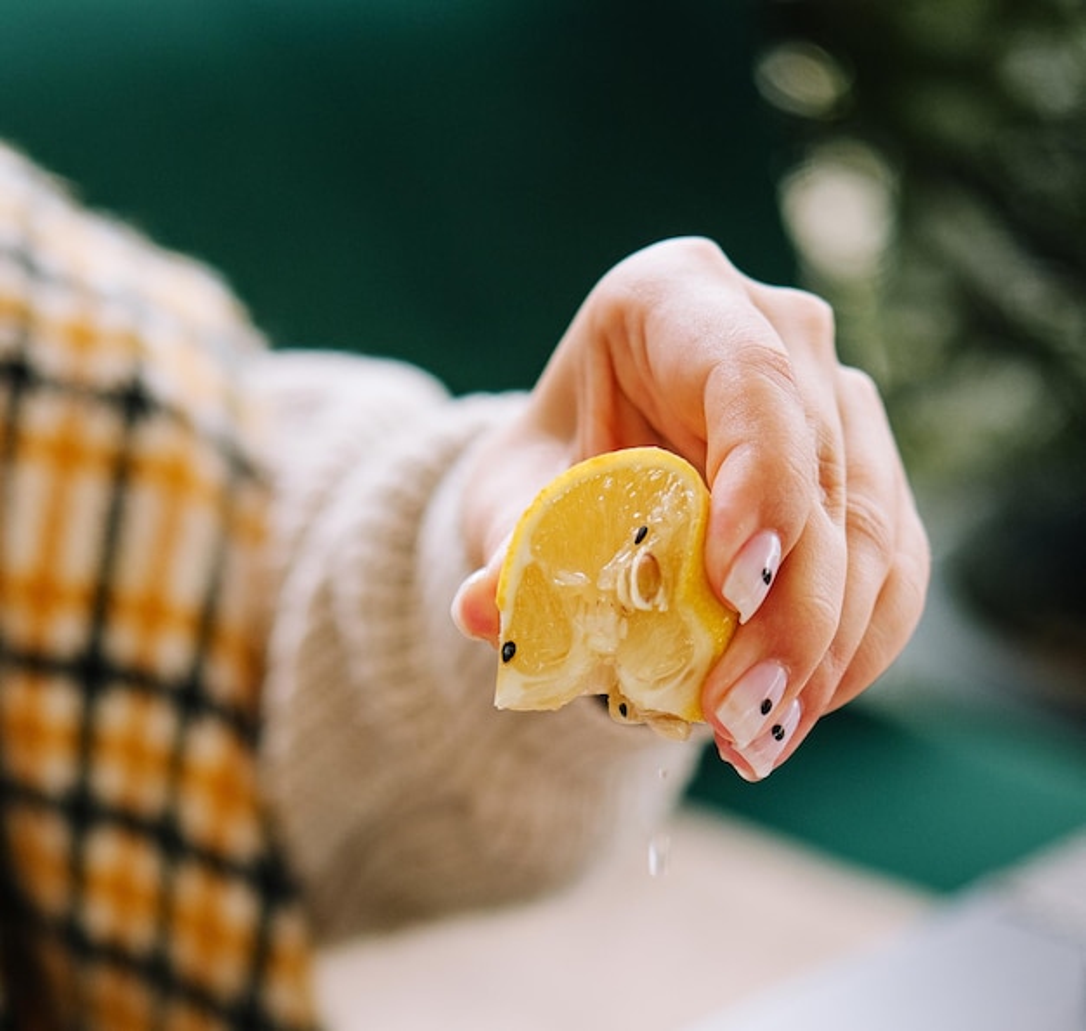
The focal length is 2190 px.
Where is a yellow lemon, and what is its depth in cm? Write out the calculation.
Pixel: (613, 594)
Edges: (613, 715), (630, 448)
Apparent size = sqrt((630 - 613)^2 + (715 - 448)^2) = 268 px
Real size ≈ 5.3 cm
Distance = focal length * real size / apparent size = 2190 * 5.3 / 268 = 43.3 cm
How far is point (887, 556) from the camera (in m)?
0.46
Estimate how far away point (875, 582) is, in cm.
45.0
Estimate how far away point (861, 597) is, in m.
0.44
